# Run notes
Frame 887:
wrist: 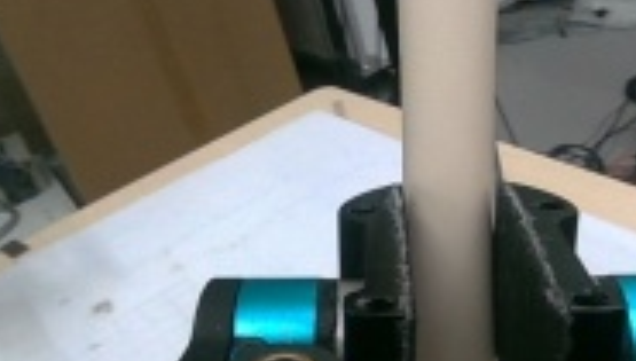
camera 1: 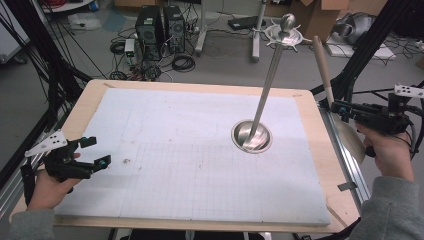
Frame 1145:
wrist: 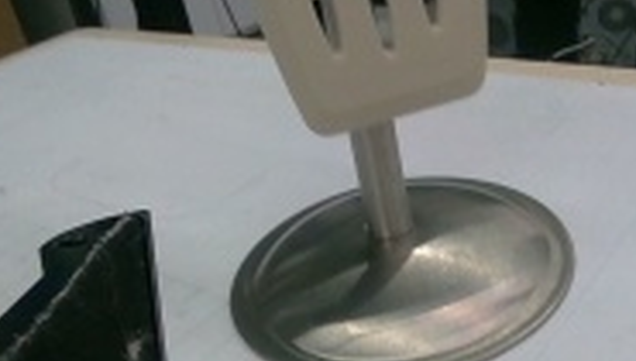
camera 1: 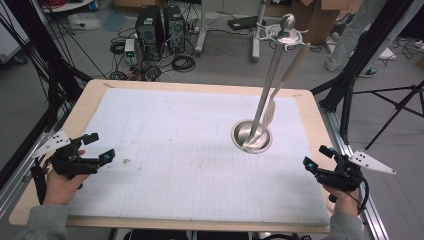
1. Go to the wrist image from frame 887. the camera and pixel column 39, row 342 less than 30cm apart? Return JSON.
{"value": false}
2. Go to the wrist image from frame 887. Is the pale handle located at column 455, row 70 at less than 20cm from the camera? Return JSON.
{"value": true}
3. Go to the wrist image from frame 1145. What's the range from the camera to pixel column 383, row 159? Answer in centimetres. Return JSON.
{"value_cm": 29.2}
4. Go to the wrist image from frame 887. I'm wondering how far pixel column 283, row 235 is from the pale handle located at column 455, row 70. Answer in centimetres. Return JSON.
{"value_cm": 59.6}
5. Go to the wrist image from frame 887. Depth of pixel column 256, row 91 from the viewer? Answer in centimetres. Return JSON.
{"value_cm": 232.7}
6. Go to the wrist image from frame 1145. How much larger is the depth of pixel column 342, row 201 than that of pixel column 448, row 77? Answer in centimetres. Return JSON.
{"value_cm": 10.8}
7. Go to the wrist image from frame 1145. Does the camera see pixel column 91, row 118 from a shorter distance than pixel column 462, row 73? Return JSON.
{"value": false}
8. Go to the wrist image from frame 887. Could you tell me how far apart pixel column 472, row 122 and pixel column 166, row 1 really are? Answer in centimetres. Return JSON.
{"value_cm": 213.5}
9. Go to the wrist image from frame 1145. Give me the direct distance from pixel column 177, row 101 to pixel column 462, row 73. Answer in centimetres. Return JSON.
{"value_cm": 35.3}
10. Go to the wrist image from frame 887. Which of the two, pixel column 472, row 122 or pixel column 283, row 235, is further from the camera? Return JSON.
{"value": "pixel column 283, row 235"}
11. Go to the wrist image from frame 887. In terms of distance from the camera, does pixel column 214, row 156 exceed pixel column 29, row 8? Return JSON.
{"value": false}
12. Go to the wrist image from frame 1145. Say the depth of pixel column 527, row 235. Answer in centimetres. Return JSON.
{"value_cm": 30.9}
